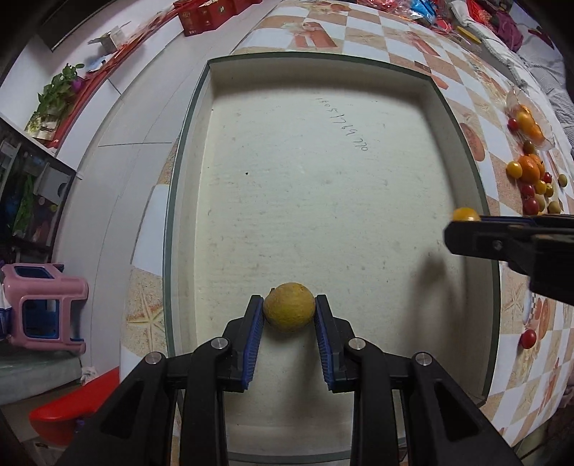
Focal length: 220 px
Between the tray near (x=412, y=137) and the spot at pixel (x=192, y=367), the one that comes first in depth is the spot at pixel (x=192, y=367).
The camera sees the brownish-yellow fruit near (x=288, y=311) at a depth of 10.3 cm.
Along the camera's viewing axis, the spot at pixel (x=224, y=96) is 15.9 cm out.
Judging by eye, the spot at pixel (x=313, y=71) is 15.8 cm from the camera.
The depth of the spot at pixel (x=161, y=232) is 14.0 cm.
Taking the spot at pixel (x=351, y=371) as the reference, the spot at pixel (x=372, y=220) is farther away by 7.1 cm.
